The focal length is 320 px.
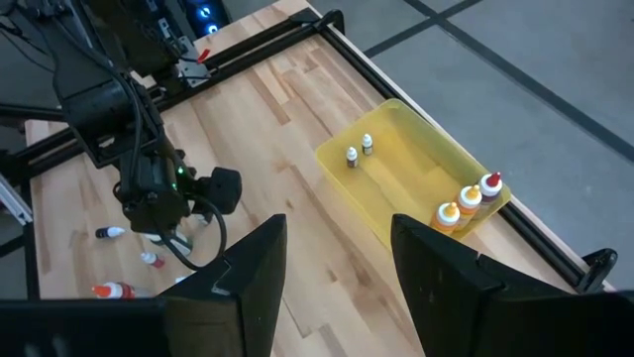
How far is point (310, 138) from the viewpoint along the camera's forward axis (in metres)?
0.64

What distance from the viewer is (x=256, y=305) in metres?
0.07

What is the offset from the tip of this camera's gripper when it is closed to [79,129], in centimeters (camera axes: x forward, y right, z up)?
(22.1, -25.3, 6.6)

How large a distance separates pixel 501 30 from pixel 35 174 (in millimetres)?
2267

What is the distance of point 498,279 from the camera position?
0.07 metres

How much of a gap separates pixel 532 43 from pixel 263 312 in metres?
2.28

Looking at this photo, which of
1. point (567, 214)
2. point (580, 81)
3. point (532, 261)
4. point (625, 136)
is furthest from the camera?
point (580, 81)

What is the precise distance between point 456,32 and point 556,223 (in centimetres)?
125.1

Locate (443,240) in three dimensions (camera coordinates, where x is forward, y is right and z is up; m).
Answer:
(0.087, 0.035, -0.017)

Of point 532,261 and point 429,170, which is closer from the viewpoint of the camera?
point 532,261

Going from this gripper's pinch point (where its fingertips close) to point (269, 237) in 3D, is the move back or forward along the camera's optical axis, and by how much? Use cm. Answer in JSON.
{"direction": "back", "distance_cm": 2.3}

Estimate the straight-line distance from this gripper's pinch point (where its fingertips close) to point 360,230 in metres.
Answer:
0.43

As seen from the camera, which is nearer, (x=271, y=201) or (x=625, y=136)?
(x=271, y=201)

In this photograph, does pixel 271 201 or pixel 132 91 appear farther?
pixel 271 201

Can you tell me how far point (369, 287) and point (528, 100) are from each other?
1614 mm

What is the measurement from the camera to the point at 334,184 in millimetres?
558

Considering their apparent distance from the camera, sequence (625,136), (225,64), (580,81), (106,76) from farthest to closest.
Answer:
(580,81)
(625,136)
(225,64)
(106,76)

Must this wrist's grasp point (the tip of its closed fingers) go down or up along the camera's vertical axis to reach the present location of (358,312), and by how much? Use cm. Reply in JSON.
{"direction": "down", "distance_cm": 18.1}

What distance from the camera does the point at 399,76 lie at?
182.9cm

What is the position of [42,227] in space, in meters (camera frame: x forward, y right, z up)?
(0.619, -0.529, -0.100)

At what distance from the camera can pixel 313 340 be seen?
460mm

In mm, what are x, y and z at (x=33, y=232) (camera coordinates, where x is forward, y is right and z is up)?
(617, -544, -110)

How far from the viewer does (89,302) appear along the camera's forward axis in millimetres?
35

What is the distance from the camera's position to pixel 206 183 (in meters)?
0.47

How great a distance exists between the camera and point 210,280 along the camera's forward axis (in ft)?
0.21

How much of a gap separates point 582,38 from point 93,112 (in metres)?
2.36

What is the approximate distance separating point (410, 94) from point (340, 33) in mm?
1096
